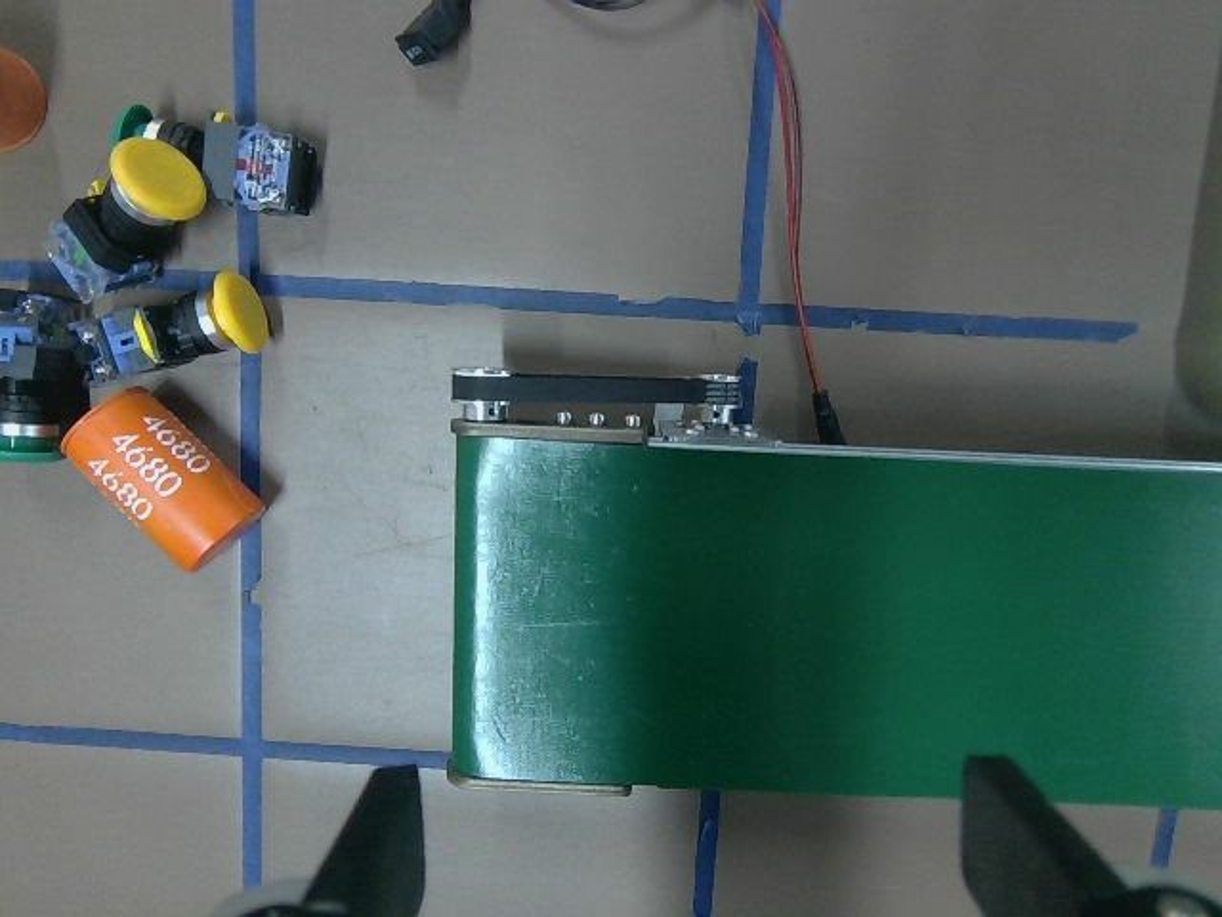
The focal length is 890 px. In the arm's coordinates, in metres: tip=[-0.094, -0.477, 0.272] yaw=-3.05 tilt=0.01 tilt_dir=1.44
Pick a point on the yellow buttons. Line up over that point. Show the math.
Yellow buttons: at (153, 176)
Where the gripper would land: (651, 540)
Offset right in the picture ≈ -0.204 m
Offset up in the picture ≈ 0.154 m
Picture right, in the arm's axes = (cos(yaw), sin(yaw)) = (cos(-3.05), sin(-3.05)) = (-0.996, -0.091)
Picture up, in the arm's axes = (-sin(yaw), cos(yaw)) = (0.091, -0.996)
Move = offset right × picture right + offset up × picture up = -0.204 × (-0.996, -0.091) + 0.154 × (0.091, -0.996) = (0.217, -0.135) m
Target = tip + move = (-0.094, -0.477) + (0.217, -0.135) = (0.123, -0.612) m
Length of the move = √(0.217² + (-0.135)²) = 0.256 m
Lined up already (within 0.02 m)? 0.256 ≥ 0.02, so no
